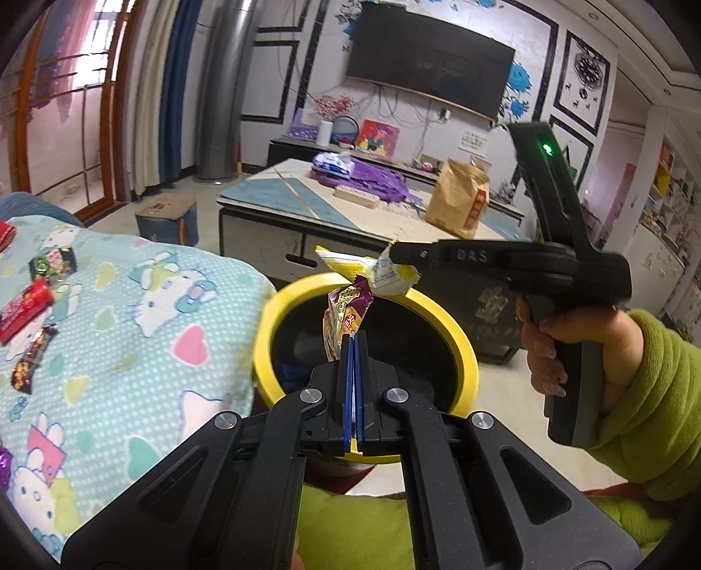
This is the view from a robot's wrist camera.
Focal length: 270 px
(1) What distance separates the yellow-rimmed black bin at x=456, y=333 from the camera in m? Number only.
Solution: 0.34
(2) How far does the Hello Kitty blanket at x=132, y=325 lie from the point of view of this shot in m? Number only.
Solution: 0.17
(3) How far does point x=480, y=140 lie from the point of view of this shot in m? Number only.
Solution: 1.80
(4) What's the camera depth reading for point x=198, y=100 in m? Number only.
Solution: 1.68
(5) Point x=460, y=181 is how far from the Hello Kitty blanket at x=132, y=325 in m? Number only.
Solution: 0.91
